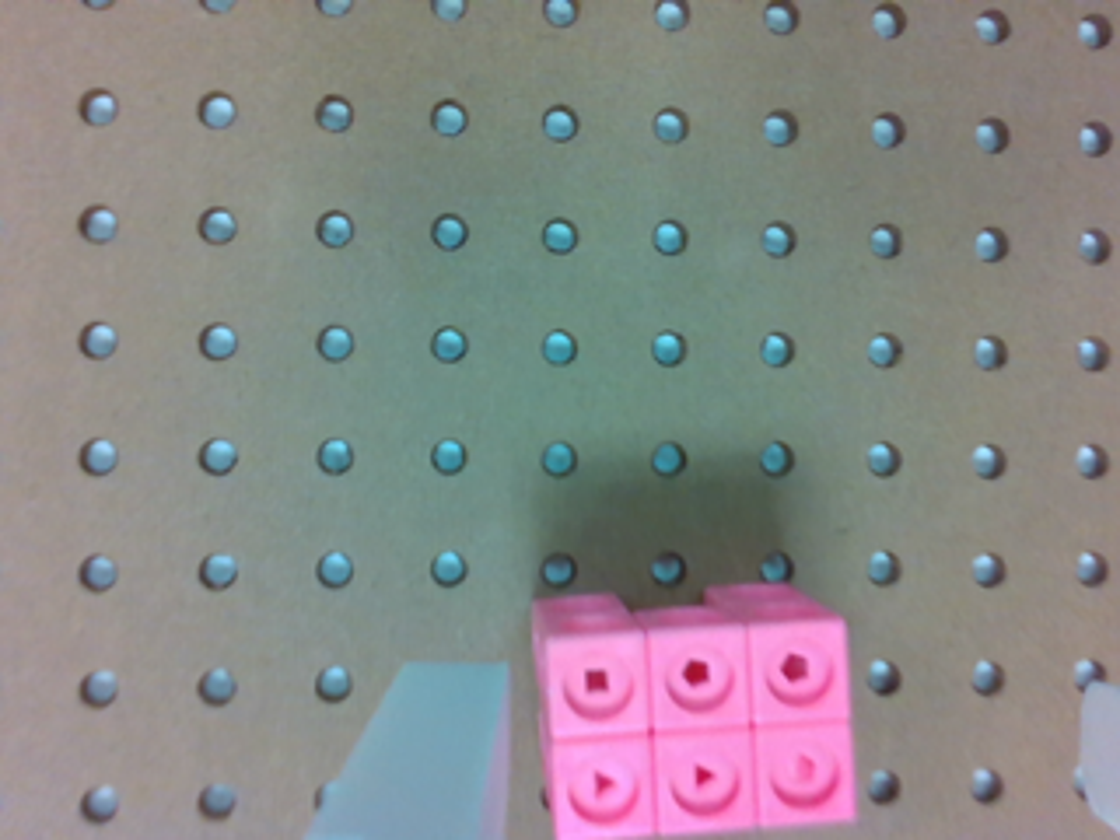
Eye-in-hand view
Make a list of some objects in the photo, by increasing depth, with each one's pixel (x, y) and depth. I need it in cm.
pink plastic block: [589, 663]; 20.6 cm
pink plastic block: [600, 789]; 20.9 cm
pink plastic block: [705, 782]; 21.0 cm
pink plastic block: [698, 677]; 21.2 cm
pink plastic block: [803, 771]; 21.3 cm
pink plastic block: [799, 673]; 21.3 cm
pink plastic block: [719, 596]; 23.7 cm

